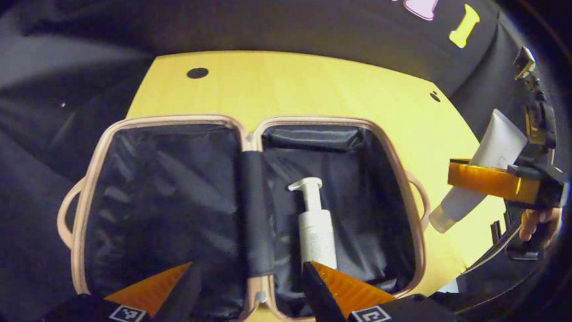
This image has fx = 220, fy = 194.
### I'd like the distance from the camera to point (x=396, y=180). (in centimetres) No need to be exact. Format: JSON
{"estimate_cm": 28}

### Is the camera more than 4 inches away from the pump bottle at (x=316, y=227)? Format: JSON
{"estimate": true}

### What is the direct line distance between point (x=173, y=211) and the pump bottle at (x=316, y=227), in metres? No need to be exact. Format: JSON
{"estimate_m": 0.17}

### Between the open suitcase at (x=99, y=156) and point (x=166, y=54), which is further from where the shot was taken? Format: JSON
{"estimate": "point (x=166, y=54)"}

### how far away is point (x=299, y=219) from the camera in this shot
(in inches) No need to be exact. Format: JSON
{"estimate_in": 10}

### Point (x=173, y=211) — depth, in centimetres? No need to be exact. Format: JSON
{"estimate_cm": 22}

